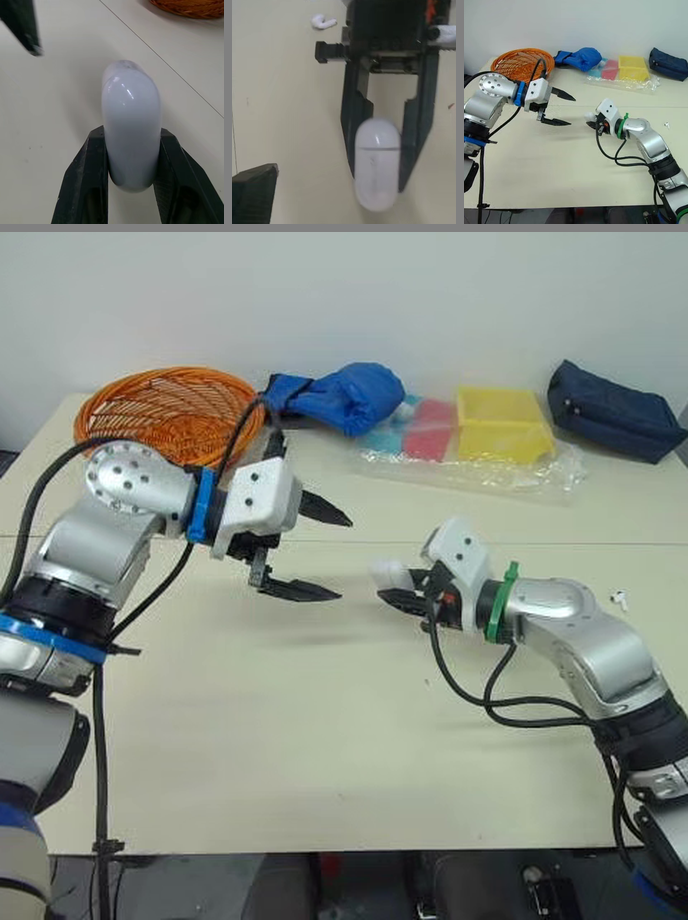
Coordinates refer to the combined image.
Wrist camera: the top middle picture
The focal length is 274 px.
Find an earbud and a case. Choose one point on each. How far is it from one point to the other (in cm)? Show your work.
Earbud: pixel (323, 22), depth ≈ 32.8 cm
Case: pixel (374, 163), depth ≈ 12.8 cm
Gap across the image ≈ 16.6 cm
Depth gap = 32.8 - 12.8 = 20.0 cm
Distance = √(gap across the image² + depth gap²) = √(16.6² + 20.0²) = 26.0 cm
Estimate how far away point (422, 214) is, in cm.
20.7
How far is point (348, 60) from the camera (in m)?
0.153
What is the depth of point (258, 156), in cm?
29.2
